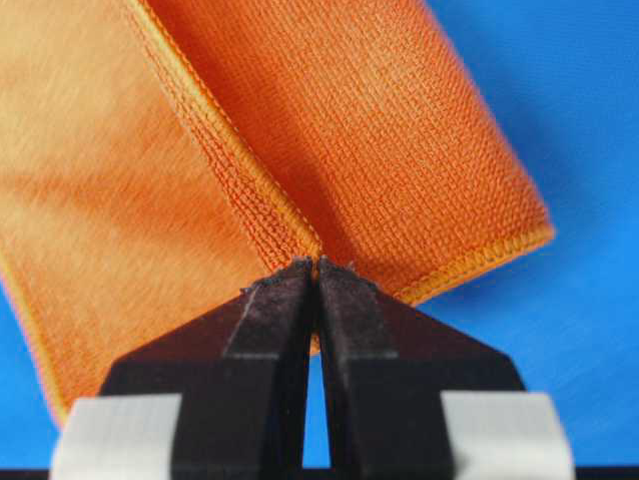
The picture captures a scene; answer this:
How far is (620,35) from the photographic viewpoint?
20.3 cm

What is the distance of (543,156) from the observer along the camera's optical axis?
210 millimetres

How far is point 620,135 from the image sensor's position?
204 mm

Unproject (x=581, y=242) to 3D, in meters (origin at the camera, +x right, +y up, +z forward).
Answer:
(0.083, -0.001, 0.207)

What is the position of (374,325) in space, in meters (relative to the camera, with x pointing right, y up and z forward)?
(0.008, -0.013, 0.098)

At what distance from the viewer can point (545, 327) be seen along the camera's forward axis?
8.14 inches

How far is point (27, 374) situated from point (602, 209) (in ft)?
0.684

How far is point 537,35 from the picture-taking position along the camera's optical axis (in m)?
0.209

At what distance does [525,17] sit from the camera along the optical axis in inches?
8.28

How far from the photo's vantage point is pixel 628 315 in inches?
7.97

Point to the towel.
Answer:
(380, 129)

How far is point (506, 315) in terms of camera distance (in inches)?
8.23

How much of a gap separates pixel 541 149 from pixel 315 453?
0.410 ft

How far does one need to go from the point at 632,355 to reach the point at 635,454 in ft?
0.099

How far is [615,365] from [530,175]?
0.212 ft
